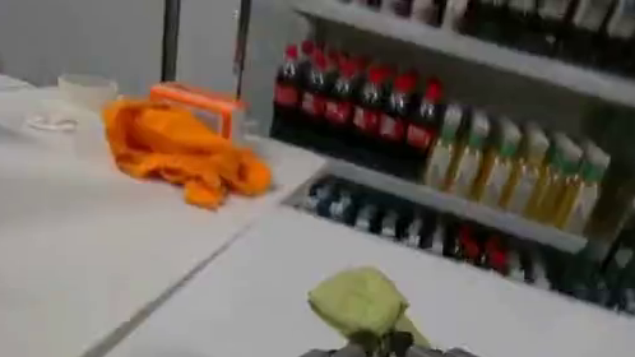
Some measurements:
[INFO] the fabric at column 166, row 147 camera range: 0.617 metres
